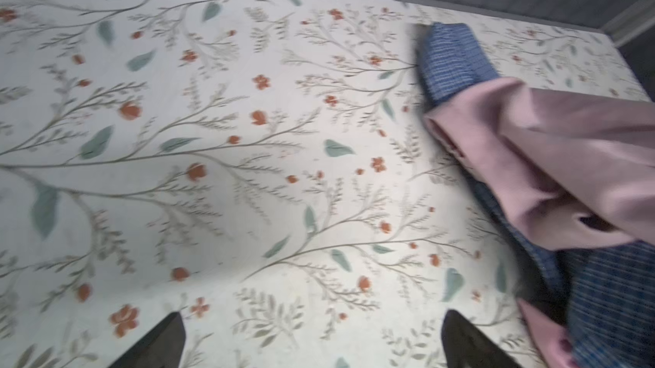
Question: If the image were rotated 180 degrees, which side would the pale pink garment at 570,156 be on, right or left?
Answer: left

Question: For a narrow frame that holds only half the photo, right or left, which half should go in so the pale pink garment at 570,156 is excluded?
Answer: left

